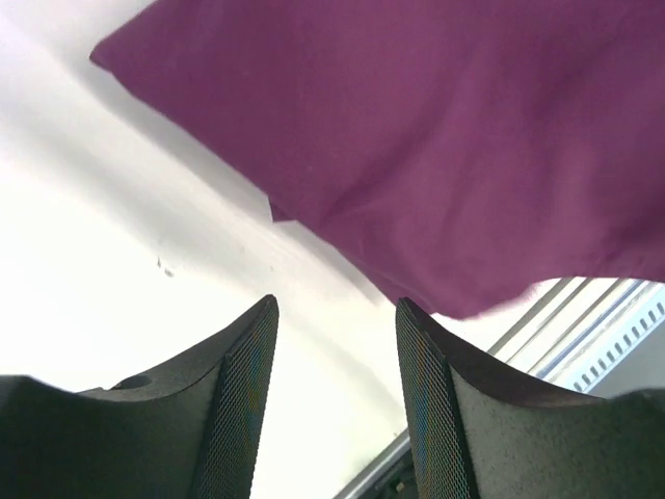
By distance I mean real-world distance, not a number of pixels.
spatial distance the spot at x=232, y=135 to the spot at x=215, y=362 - 0.104 meters
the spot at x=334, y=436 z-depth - 0.322 meters
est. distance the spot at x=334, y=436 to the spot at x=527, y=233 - 0.214 meters
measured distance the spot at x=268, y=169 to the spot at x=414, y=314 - 0.088 meters
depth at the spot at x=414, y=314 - 0.126 meters
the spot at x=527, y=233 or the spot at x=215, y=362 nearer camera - the spot at x=215, y=362
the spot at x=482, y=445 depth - 0.062 meters
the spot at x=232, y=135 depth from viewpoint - 0.162 meters
